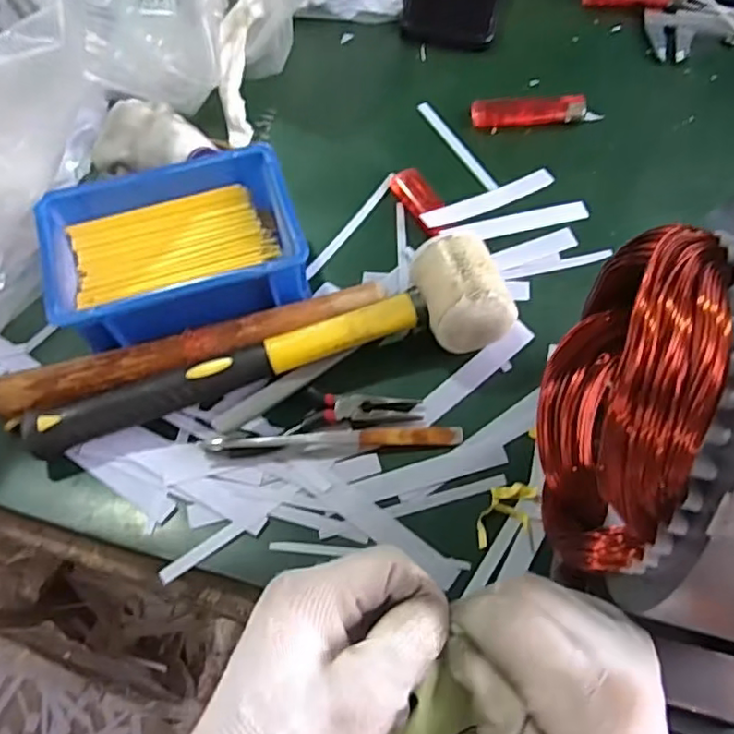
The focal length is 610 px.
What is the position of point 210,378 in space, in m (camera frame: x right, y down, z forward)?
(-0.089, 0.007, 0.351)

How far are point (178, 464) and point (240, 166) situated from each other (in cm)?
19.1

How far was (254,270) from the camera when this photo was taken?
1.189ft

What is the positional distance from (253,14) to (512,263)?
0.844ft

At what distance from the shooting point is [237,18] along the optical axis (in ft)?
1.504

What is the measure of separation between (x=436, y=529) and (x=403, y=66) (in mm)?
376

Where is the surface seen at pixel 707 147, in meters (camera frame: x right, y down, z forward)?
(0.252, -0.161, 0.451)

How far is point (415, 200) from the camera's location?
431mm

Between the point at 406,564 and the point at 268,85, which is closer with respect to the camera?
the point at 406,564

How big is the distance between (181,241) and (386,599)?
0.271 metres

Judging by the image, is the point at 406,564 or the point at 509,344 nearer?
the point at 406,564

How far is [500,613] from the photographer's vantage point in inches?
7.84

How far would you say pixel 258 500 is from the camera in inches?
13.38

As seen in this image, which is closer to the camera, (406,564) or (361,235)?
(406,564)

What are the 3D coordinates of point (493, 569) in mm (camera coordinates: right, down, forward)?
(69, 110, 320)

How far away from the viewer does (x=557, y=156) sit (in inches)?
17.92

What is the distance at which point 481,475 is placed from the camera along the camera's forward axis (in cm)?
34.6

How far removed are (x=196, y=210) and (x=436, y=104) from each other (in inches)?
8.24

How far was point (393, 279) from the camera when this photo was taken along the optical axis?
0.407 m

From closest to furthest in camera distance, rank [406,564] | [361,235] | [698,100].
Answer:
[406,564] → [361,235] → [698,100]

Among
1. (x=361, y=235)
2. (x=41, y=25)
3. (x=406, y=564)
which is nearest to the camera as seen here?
(x=406, y=564)

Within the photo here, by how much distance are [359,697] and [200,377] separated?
8.49 inches

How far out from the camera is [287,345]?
1.170 ft
